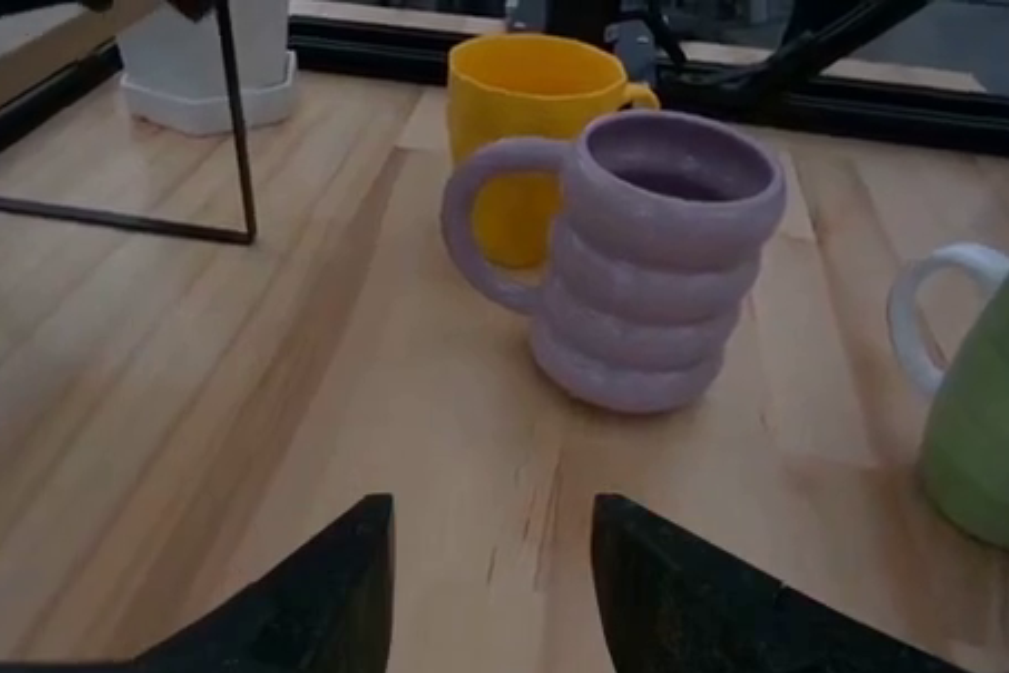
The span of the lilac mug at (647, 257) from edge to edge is 13.0 cm.
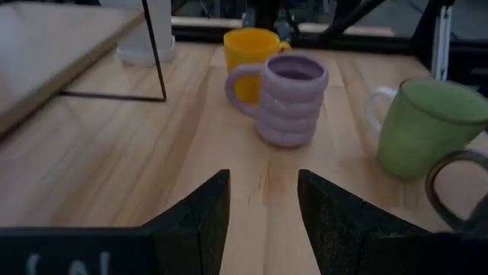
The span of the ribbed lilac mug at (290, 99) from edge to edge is 13.0 cm.
